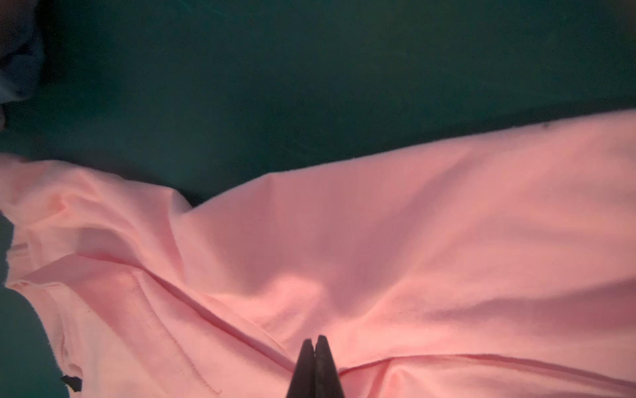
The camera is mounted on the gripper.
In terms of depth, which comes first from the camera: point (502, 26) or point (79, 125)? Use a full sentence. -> In the depth comparison of point (502, 26) and point (79, 125), the closer one is point (502, 26).
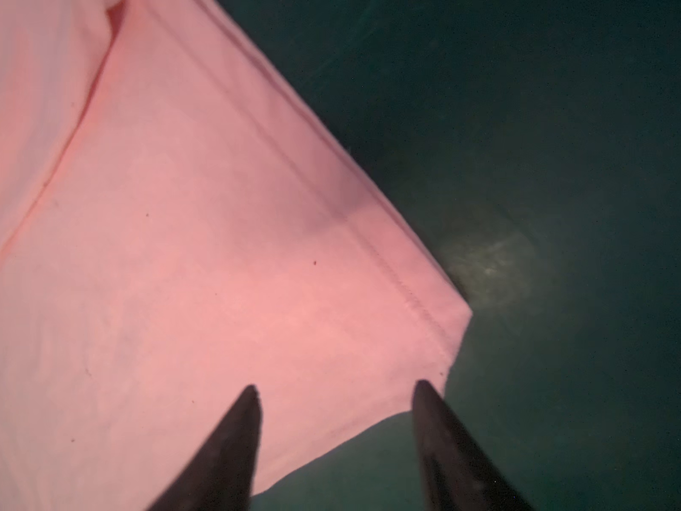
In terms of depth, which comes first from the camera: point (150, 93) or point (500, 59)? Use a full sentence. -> In the depth comparison of point (150, 93) and point (500, 59), the closer one is point (500, 59).
